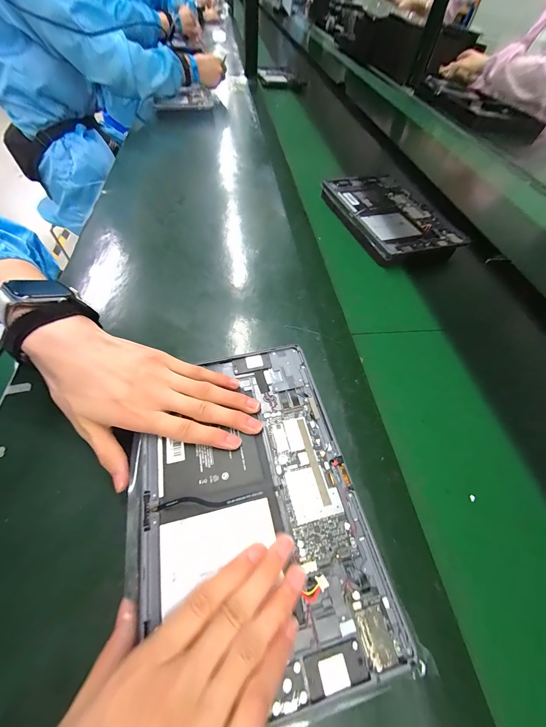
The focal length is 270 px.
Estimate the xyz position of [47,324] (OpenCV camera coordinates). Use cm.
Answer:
(-18.2, -3.2, 21.9)

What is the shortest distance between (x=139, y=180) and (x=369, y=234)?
83.4 cm

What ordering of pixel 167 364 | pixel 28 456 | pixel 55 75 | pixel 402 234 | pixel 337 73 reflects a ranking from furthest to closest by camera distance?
1. pixel 337 73
2. pixel 55 75
3. pixel 402 234
4. pixel 28 456
5. pixel 167 364

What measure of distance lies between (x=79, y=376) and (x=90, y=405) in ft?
0.080

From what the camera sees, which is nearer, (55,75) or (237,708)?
(237,708)

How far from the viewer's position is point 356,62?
1.638 m

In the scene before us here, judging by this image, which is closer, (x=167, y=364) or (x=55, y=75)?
(x=167, y=364)

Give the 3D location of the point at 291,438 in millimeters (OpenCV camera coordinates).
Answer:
(17, 67, 245)

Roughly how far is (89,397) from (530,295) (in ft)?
2.110

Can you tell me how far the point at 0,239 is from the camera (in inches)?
10.60

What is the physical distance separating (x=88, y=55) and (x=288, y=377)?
101.3 centimetres

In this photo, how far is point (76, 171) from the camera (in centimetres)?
82.9

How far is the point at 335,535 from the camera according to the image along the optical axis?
0.205 meters

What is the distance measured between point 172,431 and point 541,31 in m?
2.270

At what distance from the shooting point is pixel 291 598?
175 millimetres

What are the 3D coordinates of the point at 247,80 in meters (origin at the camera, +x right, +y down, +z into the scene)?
(-0.095, -1.074, 1.028)

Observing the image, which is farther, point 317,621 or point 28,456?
point 28,456

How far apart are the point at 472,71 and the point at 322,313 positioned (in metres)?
1.533

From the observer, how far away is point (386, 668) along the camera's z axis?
16.5 centimetres

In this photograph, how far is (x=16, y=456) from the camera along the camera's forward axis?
0.278 m

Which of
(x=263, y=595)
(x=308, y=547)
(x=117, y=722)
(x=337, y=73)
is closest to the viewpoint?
(x=117, y=722)

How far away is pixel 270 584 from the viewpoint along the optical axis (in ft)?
0.581

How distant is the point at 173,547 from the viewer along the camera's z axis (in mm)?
197
